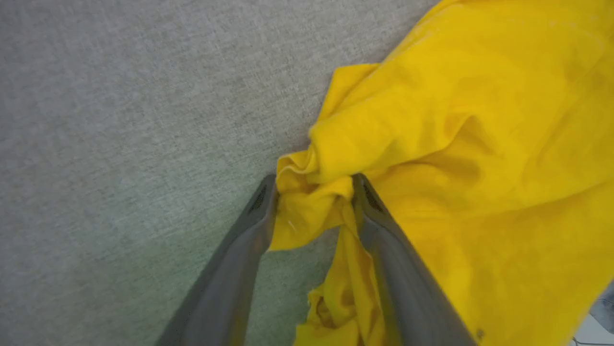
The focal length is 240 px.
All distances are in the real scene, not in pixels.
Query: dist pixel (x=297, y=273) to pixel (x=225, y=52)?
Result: 9.8 cm
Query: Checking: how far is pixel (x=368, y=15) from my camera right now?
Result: 9.7 cm
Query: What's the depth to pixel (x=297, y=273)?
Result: 10.6 cm
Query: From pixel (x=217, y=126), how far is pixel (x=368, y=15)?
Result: 7.8 cm
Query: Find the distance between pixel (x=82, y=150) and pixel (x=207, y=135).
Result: 4.6 cm
